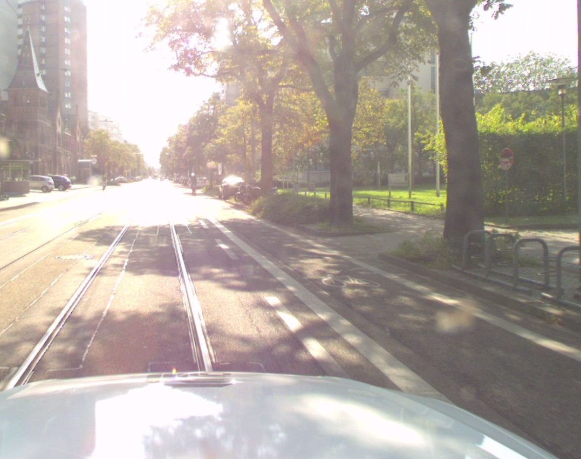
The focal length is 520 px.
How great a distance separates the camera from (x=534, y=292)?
7.72m

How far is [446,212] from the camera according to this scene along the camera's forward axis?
33.6 feet

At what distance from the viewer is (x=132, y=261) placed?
930cm

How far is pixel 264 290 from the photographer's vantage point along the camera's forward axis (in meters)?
7.13

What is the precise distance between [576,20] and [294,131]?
17.2 metres

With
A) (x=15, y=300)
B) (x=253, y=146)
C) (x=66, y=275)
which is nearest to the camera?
(x=15, y=300)

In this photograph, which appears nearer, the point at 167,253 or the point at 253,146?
the point at 167,253

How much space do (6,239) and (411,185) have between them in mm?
21561

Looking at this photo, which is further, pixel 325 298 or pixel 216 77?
pixel 216 77

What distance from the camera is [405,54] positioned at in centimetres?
1549

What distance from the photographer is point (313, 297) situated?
6.90 metres

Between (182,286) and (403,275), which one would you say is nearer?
(182,286)

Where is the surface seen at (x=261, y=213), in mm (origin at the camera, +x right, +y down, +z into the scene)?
(-1398, -658, 22312)

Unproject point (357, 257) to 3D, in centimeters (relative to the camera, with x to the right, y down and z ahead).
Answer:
(120, 51, 1112)

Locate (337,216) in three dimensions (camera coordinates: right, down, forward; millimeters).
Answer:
(1182, -402, 15676)

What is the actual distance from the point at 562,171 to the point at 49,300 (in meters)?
18.1

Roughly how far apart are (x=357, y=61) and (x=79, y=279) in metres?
12.0

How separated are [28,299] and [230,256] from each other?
4479 millimetres

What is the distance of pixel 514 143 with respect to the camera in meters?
19.0

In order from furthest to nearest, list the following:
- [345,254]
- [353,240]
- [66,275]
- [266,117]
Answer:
[266,117]
[353,240]
[345,254]
[66,275]

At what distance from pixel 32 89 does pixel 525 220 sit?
56003mm

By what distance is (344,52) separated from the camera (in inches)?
609

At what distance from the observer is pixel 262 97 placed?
2694 cm
